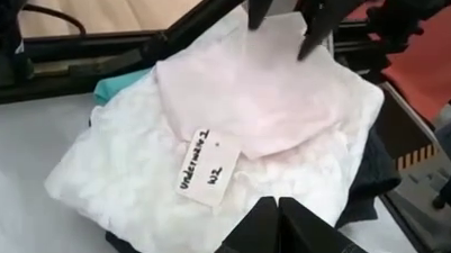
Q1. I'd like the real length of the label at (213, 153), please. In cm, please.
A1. Around 5.5cm, longest side.

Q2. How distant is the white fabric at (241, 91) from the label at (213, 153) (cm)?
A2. Just about 5.8cm.

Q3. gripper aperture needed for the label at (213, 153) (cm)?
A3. About 3.7cm across.

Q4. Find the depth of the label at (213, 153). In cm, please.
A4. It's about 27.5cm away.

